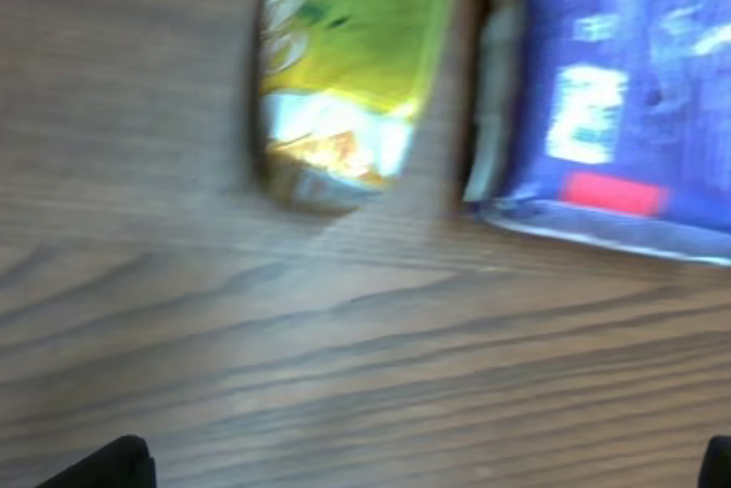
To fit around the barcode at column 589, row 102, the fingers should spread 24 millimetres.
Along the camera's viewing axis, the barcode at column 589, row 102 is 216 millimetres out.
